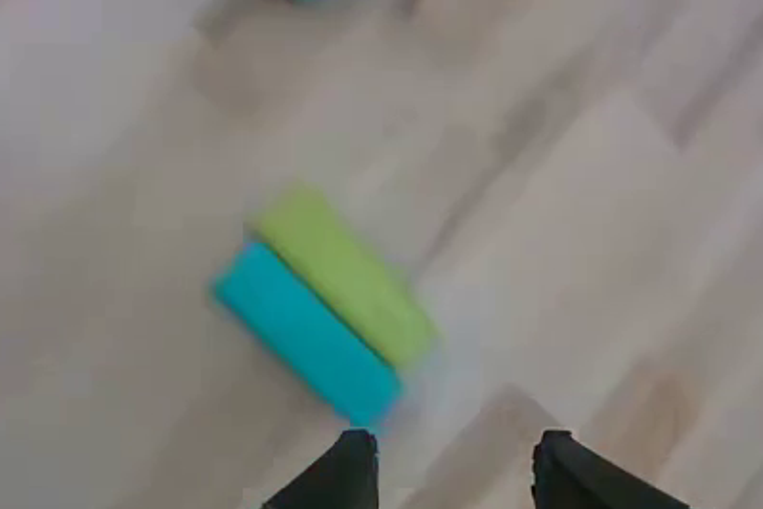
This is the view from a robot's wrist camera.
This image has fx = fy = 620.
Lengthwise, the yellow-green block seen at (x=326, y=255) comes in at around 7.6 centimeters.
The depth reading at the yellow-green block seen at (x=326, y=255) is 22.2 centimeters.
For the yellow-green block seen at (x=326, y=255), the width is 2.5 centimeters.
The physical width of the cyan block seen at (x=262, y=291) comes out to 2.4 centimeters.
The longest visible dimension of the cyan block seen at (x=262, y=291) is 7.5 centimeters.
